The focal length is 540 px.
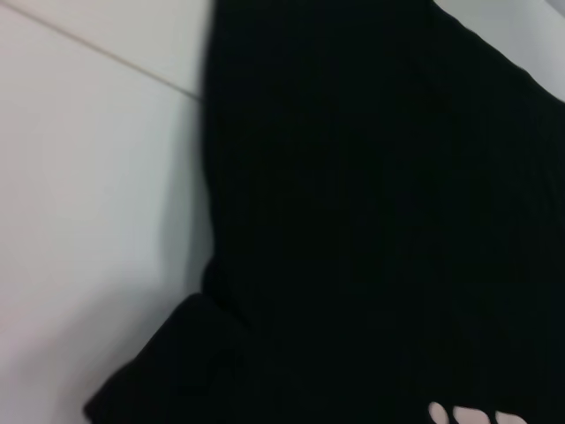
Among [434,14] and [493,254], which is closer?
[493,254]

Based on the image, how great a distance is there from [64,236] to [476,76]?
0.465m

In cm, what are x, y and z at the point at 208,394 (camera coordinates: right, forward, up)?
(-2.8, 22.4, -7.4)

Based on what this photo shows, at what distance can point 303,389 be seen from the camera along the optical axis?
25.8 centimetres

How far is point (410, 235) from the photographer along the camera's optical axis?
1.210ft

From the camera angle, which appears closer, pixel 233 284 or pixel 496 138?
pixel 233 284

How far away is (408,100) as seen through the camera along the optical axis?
452 mm

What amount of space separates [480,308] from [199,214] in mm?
218

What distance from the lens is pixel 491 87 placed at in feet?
1.855

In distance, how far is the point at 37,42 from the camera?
0.266m

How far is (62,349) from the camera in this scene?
0.208 m

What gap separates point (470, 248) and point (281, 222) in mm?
176

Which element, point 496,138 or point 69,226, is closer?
point 69,226

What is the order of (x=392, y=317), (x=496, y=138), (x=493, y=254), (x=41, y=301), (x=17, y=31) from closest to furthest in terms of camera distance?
1. (x=41, y=301)
2. (x=17, y=31)
3. (x=392, y=317)
4. (x=493, y=254)
5. (x=496, y=138)

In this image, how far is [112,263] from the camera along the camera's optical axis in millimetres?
236

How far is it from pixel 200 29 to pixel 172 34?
25 millimetres

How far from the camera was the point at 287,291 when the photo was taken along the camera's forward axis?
0.283 metres

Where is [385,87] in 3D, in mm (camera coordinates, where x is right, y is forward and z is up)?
(89, 440, 104)

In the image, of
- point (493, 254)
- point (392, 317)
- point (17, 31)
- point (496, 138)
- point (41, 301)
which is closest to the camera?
point (41, 301)

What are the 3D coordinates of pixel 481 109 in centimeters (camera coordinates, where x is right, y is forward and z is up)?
(19.9, 52.6, 10.2)

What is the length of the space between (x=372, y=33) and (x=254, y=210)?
0.249 metres

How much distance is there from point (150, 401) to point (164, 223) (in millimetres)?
85

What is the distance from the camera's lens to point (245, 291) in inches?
10.57
